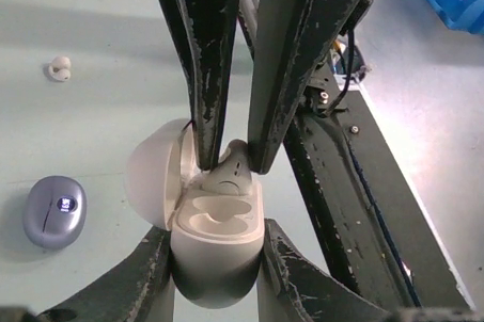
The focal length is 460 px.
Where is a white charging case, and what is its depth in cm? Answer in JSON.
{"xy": [201, 205], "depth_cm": 12.2}
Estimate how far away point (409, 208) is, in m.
0.513
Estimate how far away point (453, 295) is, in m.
0.461
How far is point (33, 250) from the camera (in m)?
0.372
